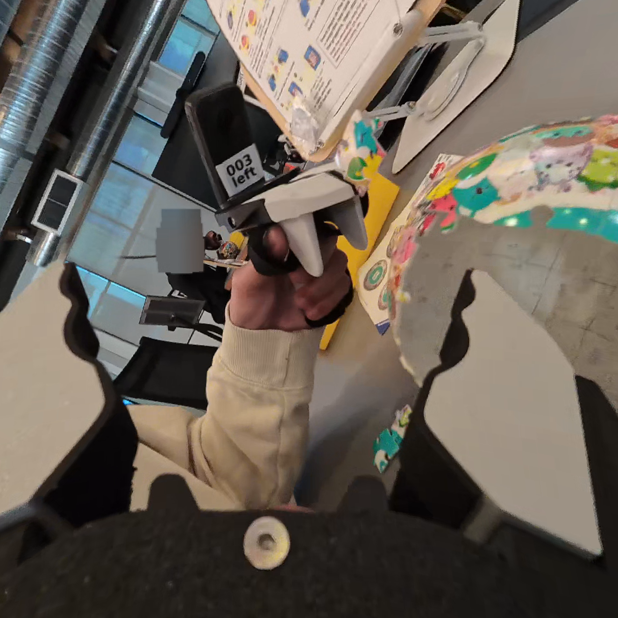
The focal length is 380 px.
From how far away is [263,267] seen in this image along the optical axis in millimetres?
249

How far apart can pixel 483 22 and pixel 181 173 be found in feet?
11.965

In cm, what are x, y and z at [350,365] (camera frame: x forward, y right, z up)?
(46.6, 4.4, -6.3)

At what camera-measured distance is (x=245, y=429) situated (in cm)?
35.4

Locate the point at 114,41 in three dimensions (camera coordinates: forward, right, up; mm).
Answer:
(3981, -2320, 3182)

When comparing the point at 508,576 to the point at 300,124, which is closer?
the point at 508,576

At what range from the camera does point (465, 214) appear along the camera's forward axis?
128 millimetres

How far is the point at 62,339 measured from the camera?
80 millimetres

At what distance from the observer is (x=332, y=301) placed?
0.297m

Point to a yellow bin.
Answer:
[376, 217]

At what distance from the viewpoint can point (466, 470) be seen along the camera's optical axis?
0.067 m

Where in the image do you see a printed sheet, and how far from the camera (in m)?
[401, 246], 0.163 m

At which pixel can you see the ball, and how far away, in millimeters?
(609, 174), 109 millimeters

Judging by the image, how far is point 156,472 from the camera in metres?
0.344

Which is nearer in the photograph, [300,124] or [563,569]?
[563,569]

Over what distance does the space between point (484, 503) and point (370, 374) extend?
0.356 meters

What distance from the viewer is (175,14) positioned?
4517 millimetres

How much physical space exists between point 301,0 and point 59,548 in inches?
23.42

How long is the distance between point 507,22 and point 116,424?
0.622m
